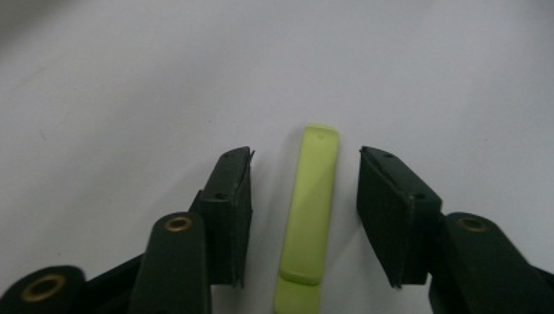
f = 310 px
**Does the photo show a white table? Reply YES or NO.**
YES.

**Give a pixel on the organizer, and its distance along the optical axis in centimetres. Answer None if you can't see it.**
None

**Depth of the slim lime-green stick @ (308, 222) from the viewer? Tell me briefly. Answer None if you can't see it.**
Looks like 9.7 cm.

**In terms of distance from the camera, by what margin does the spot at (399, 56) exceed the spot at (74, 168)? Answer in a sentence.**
I'd say 3.0 cm.

